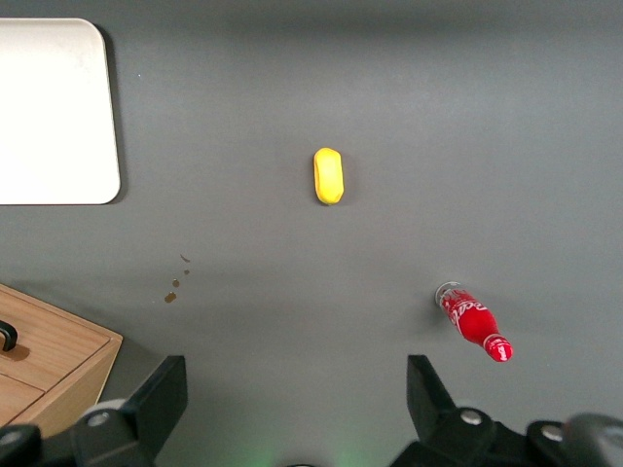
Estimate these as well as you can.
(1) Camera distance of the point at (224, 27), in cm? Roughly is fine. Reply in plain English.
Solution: 54 centimeters, roughly.
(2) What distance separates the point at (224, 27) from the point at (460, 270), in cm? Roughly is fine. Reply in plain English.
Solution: Roughly 53 centimeters in a straight line.
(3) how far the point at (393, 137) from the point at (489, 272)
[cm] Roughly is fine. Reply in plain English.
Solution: 27 centimeters
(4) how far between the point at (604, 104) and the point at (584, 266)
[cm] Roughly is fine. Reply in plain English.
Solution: My estimate is 26 centimeters.
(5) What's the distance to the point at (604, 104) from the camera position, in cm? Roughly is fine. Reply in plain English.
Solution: Close to 57 centimeters.
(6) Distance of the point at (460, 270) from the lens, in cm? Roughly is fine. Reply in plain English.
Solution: The point at (460, 270) sits about 62 centimeters away.
